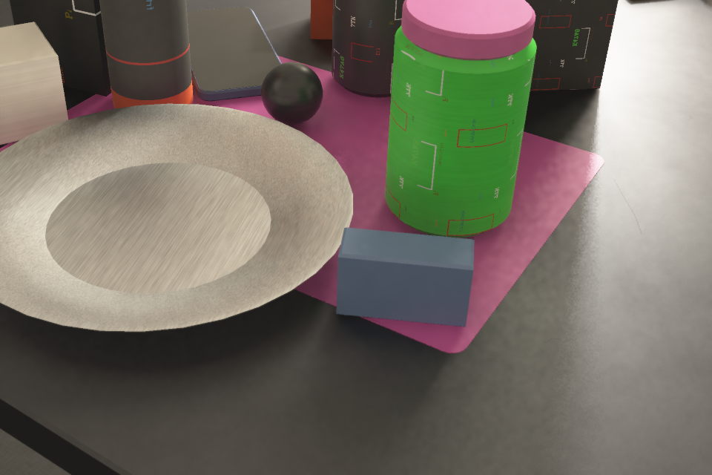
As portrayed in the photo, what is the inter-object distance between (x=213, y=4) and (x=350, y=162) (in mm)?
279

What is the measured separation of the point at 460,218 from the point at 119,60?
263mm

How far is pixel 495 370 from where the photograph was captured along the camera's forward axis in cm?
48.9

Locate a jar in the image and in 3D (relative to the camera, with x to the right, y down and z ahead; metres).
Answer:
[458, 113], at (0.055, -0.067, 0.520)

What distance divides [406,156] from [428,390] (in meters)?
0.144

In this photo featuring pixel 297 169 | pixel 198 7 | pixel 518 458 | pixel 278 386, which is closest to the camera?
pixel 518 458

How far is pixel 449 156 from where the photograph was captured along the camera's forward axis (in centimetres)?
53.7

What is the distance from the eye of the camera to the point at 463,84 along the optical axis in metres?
0.510

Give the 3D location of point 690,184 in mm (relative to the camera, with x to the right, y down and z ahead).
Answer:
(220, -35, 635)

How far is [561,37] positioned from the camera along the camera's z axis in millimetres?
707

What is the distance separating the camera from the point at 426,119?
1.738 feet

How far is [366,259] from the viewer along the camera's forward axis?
493mm

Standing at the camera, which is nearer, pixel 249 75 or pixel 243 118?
pixel 243 118

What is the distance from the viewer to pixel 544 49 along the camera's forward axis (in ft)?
2.331

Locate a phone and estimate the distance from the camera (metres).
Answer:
(228, 53), 0.745 metres

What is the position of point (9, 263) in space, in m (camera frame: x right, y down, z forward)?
(-0.188, 0.014, 0.524)

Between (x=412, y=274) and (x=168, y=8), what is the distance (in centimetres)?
26.9

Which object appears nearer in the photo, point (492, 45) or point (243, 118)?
point (492, 45)

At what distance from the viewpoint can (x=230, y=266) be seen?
1.777 feet
